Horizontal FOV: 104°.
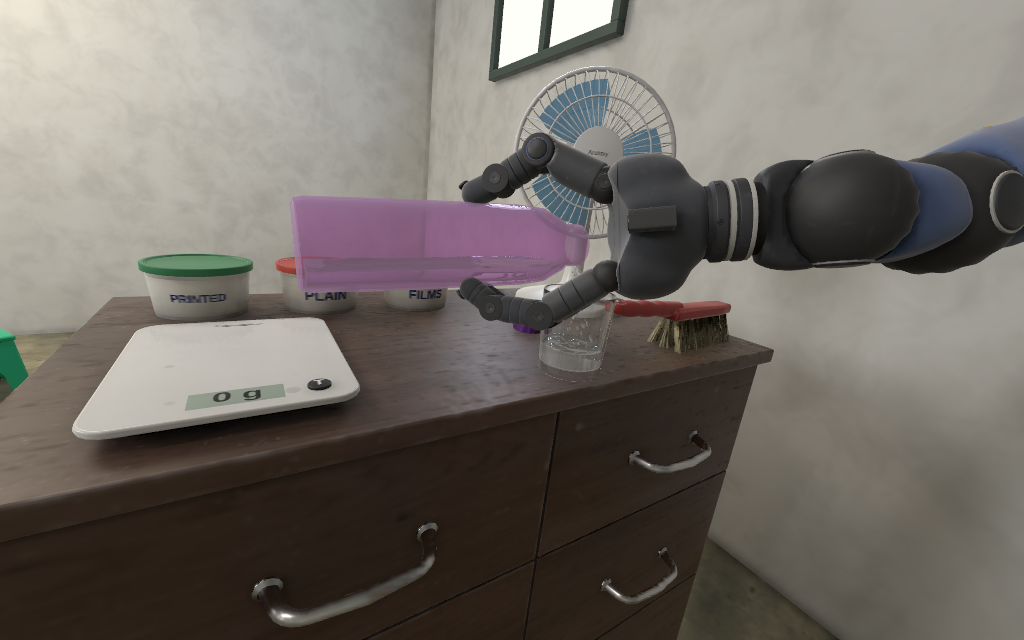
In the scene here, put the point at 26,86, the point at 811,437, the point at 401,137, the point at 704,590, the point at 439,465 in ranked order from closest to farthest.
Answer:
the point at 439,465
the point at 811,437
the point at 704,590
the point at 26,86
the point at 401,137

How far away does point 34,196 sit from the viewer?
2061mm

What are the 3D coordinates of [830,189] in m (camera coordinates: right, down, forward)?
(0.201, -0.083, 0.256)

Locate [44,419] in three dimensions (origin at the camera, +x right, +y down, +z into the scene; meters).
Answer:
(-0.321, 0.068, 0.278)

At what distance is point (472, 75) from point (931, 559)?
2748 millimetres

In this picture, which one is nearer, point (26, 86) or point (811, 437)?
point (811, 437)

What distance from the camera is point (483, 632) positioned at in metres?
0.470

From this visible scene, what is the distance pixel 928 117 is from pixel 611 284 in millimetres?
1014

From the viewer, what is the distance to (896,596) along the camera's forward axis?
916 millimetres

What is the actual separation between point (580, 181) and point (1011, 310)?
98.1 cm

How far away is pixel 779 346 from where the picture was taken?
108.9cm

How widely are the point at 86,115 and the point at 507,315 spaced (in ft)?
9.782

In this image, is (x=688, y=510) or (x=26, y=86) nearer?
(x=688, y=510)

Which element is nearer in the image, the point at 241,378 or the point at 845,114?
the point at 241,378

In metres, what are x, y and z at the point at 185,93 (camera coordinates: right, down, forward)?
(-1.814, -1.258, 2.247)

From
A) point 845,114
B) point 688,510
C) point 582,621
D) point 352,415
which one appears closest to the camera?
point 352,415

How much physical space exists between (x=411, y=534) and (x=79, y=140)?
296.5cm

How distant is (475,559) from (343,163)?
9.515ft

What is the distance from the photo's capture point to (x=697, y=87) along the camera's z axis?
1239mm

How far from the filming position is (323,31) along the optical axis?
8.178 feet

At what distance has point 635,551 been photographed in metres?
0.612

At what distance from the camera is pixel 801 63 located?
100.8 cm

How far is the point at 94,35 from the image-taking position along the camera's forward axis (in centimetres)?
201.3
